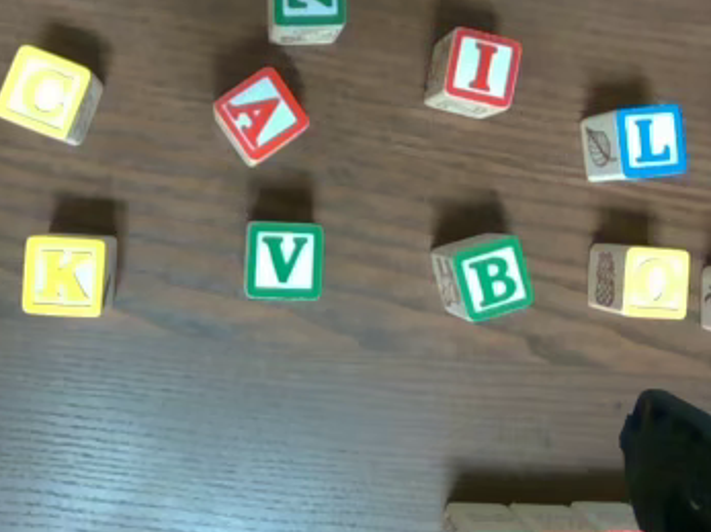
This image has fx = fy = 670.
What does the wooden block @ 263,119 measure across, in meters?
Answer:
0.031 m
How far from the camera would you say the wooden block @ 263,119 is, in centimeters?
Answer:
26.7 cm
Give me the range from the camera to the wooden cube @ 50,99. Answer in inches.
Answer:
10.1 in
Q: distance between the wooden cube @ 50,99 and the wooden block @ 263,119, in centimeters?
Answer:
8.3 cm
